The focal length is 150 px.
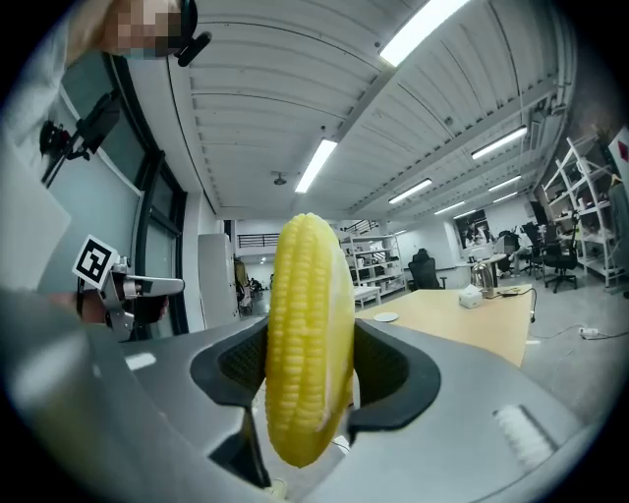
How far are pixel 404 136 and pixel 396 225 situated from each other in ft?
13.98

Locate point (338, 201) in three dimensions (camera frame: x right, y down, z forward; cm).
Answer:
(66.0, -121.8, 399.6)

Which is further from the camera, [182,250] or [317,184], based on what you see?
[317,184]

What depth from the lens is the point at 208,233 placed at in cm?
256.3

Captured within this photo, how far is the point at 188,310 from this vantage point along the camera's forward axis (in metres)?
1.61

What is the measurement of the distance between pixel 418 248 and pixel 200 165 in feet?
22.41

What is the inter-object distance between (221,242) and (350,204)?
353.0 cm

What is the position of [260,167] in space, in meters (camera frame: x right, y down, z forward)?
(-0.893, -1.302, 2.228)

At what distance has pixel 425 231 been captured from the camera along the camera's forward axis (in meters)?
5.02

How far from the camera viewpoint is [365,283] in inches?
149.72

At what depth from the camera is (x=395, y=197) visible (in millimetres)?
3329

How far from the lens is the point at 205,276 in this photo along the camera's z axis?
6.072 feet

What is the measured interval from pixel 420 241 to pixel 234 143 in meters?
6.42

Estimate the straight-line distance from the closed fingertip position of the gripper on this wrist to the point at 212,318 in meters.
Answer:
2.42

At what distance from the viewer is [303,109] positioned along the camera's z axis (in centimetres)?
135.0

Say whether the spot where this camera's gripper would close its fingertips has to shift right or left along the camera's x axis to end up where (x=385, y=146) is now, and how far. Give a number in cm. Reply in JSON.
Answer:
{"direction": "right", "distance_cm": 118.0}

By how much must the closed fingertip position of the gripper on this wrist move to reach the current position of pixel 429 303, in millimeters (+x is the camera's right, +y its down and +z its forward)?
(843, 364, 775)

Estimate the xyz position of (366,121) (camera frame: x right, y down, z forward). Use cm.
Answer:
(68.1, -165.3, 157.4)

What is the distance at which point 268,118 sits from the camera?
139.1 centimetres

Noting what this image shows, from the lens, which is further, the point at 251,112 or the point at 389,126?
the point at 389,126

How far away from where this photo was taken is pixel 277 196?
10.748 feet

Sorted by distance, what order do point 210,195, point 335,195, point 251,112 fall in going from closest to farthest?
point 251,112 → point 210,195 → point 335,195

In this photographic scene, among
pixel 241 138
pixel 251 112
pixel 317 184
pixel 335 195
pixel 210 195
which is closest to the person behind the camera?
pixel 251 112

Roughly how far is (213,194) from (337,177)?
8.275ft

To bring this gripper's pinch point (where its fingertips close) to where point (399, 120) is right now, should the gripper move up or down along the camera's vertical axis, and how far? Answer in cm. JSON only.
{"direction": "up", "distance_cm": 178.5}

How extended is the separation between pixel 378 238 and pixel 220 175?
441.2 cm

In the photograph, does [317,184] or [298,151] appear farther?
[317,184]
